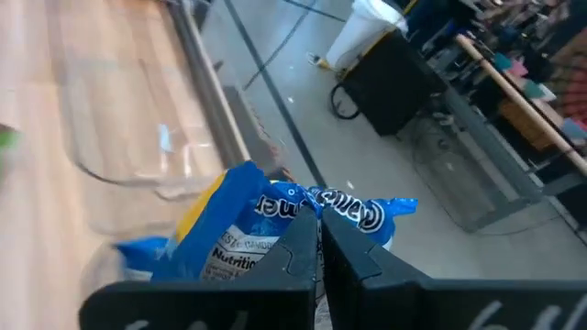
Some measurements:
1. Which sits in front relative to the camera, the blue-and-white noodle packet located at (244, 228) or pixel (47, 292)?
the blue-and-white noodle packet located at (244, 228)
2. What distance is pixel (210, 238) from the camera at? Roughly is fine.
around 11 centimeters
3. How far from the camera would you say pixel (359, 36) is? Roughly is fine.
around 223 centimeters
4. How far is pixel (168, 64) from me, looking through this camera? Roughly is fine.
around 43 centimeters
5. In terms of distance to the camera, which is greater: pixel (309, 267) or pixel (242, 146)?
pixel (242, 146)
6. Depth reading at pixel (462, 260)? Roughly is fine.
around 184 centimeters
